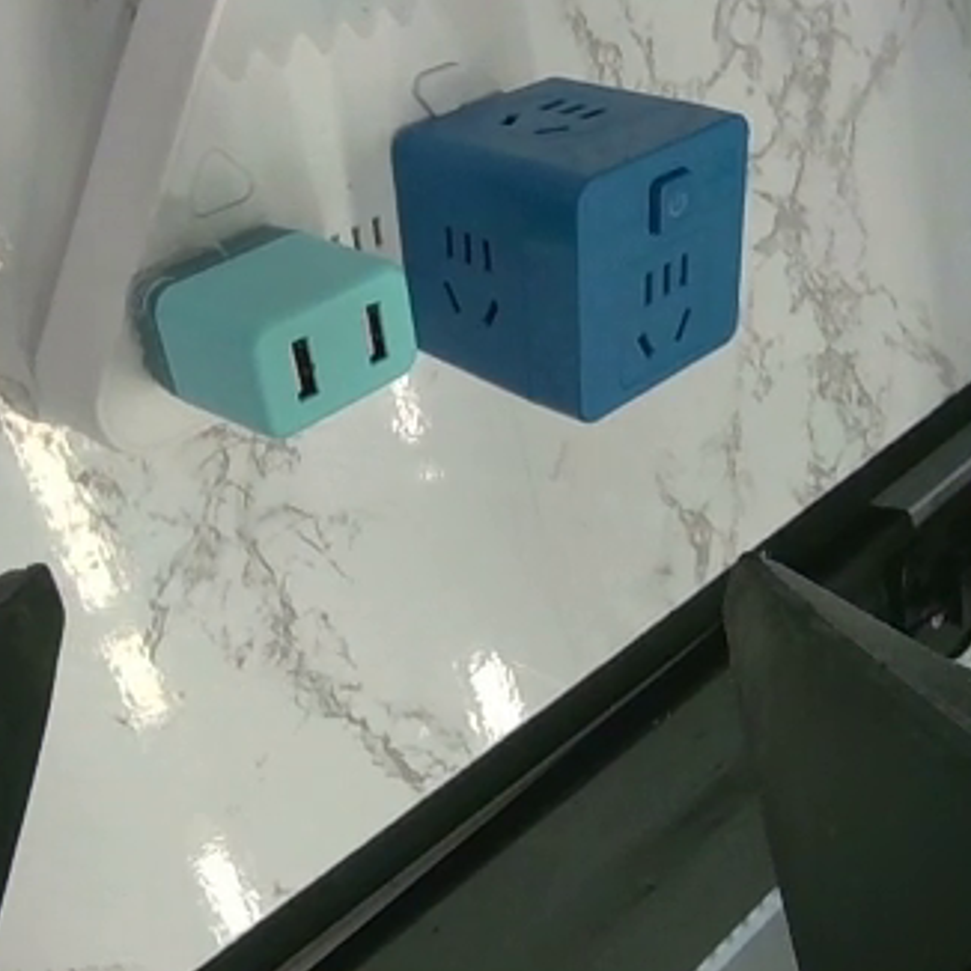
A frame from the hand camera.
Operator: Pretend the robot grabs the blue socket cube at column 579, row 251 and brings it to the teal adapter. Does the gripper carry it left or right in the frame?
Robot: Left
Operator: Assuming the camera doesn't move, which way should the white triangular block at column 212, row 87 be pushed sideways so it sits in the horizontal centre of the image?
Robot: Right
Operator: The gripper's maximum opening is 1 inch. Is the blue socket cube at column 579, row 251 narrow enough to go between the fingers? Answer yes or no.
Robot: No
Operator: Is the teal adapter down or up from the white triangular block at column 212, row 87, going by the image?
Robot: Down
